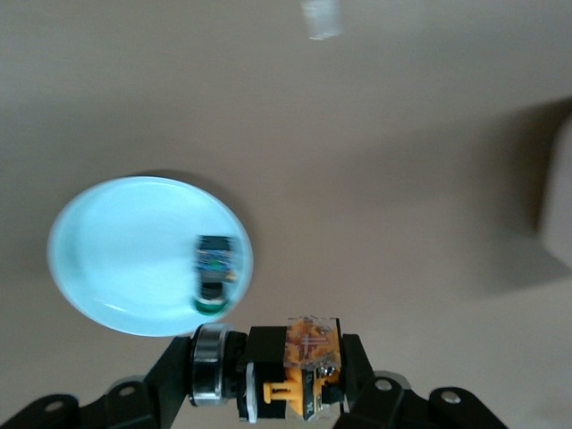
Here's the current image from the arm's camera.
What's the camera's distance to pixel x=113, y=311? 14.5 inches
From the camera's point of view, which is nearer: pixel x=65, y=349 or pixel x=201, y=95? pixel x=201, y=95
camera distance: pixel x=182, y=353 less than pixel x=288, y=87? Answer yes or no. yes
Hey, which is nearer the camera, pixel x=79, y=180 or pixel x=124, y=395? pixel x=124, y=395
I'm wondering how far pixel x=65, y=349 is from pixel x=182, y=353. 13.0 inches
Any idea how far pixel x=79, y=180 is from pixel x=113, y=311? 5.7 inches
